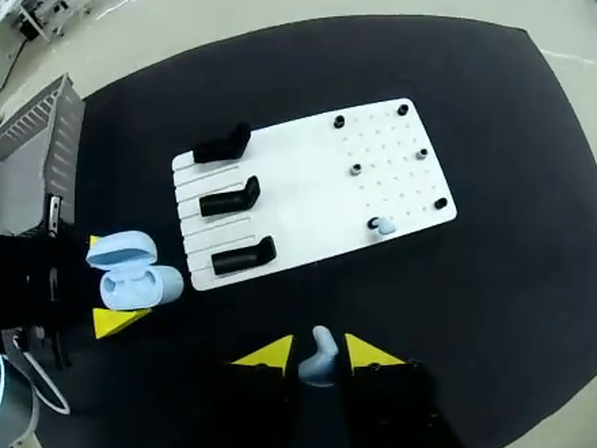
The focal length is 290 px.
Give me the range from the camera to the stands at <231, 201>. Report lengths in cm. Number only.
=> 27.7
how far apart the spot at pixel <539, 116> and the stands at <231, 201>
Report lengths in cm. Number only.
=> 45.8
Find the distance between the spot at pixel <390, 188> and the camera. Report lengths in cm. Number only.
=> 29.3
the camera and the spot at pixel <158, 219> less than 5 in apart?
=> Nope.
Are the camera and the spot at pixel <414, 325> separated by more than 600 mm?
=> Nope.
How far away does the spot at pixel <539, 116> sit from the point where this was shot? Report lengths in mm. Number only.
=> 304
